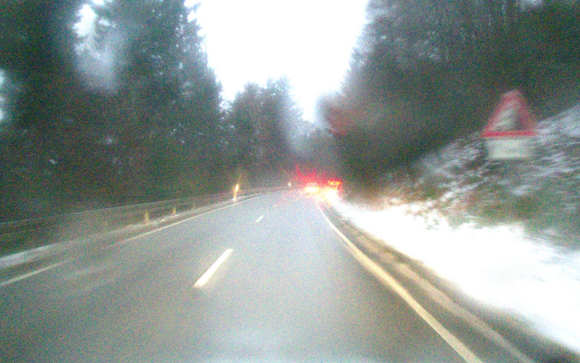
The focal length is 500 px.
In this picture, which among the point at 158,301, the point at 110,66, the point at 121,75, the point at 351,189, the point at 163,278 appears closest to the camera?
the point at 158,301

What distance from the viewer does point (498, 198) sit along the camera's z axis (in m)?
12.8

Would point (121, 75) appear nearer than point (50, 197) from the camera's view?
No

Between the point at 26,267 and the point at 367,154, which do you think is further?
the point at 367,154

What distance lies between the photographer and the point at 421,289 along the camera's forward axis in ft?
24.6

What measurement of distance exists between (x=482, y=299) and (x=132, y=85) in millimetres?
26334

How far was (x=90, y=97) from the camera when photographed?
78.5 ft

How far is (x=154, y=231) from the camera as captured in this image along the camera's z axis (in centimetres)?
1553

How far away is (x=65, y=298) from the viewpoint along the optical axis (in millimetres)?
6562

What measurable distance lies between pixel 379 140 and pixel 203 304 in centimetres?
3863

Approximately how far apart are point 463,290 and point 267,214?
18479 millimetres

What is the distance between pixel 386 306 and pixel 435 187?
15464 millimetres

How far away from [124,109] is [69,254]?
1609 cm

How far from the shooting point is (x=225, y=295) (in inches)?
266

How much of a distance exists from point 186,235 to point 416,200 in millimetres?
11508

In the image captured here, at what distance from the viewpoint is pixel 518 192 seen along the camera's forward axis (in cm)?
1547

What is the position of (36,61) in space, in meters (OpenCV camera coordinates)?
(-19.80, -8.94, 39.23)

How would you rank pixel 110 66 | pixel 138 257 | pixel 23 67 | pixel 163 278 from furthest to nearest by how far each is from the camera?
pixel 23 67 > pixel 110 66 > pixel 138 257 > pixel 163 278

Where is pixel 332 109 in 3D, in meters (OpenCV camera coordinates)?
(4.64, -7.47, 54.45)

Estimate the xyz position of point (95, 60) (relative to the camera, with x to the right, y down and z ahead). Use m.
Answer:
(-10.08, -5.97, 25.91)

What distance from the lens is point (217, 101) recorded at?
2340 inches

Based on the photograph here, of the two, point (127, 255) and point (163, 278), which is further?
point (127, 255)

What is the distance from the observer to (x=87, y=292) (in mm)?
6902
